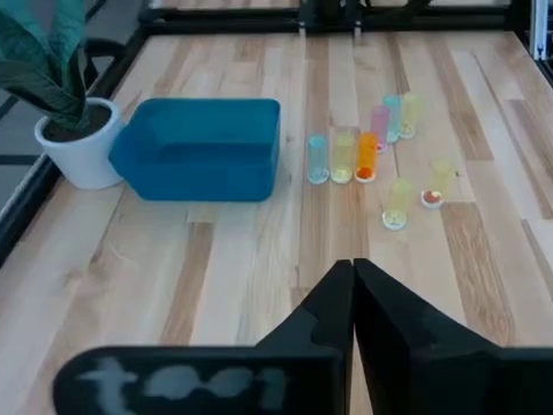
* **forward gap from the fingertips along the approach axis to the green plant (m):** 0.283
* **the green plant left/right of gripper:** left
